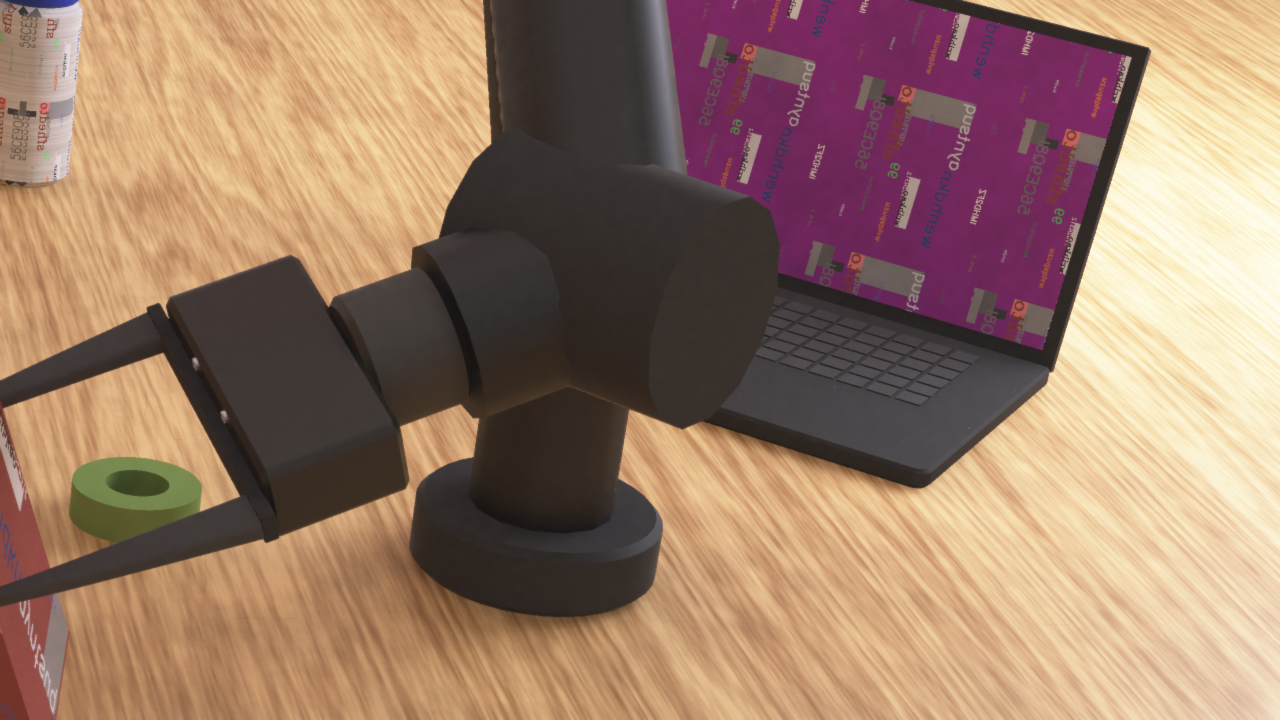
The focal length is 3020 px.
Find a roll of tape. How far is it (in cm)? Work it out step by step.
Position in the image: (131, 496)
Edges: (70, 500), (200, 500)
Size in pixels = 200 - 70 = 130 px
True size ≈ 6.4 cm
Depth = focal length · true size / size in pixels = 3020 · 6.4 / 130 = 148.7 cm
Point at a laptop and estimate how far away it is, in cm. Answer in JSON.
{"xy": [904, 208], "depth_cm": 194.3}
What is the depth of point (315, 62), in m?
2.343
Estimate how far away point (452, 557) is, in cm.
148.4
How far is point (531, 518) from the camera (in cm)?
148.9
